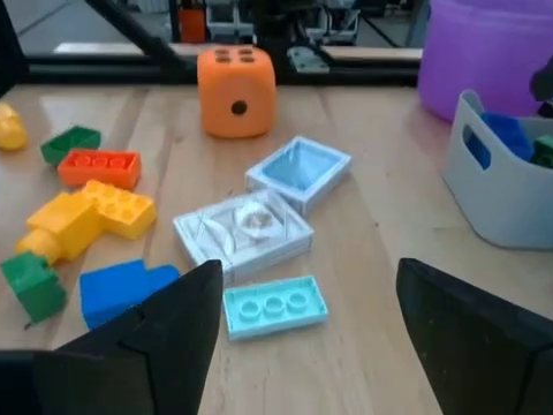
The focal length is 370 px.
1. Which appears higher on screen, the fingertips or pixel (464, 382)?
the fingertips
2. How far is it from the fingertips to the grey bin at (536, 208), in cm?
approx. 25.1 cm
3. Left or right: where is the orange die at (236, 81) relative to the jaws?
left
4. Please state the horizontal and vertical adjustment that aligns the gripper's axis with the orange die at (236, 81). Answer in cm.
4.9 cm to the left; 4.3 cm up
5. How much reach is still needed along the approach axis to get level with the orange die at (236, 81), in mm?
approx. 303 mm
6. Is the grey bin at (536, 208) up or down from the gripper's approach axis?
down
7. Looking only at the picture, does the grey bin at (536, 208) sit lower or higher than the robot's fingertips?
higher
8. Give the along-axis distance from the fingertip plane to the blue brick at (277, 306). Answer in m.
approx. 0.109 m
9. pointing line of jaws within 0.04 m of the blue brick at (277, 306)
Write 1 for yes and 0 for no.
0
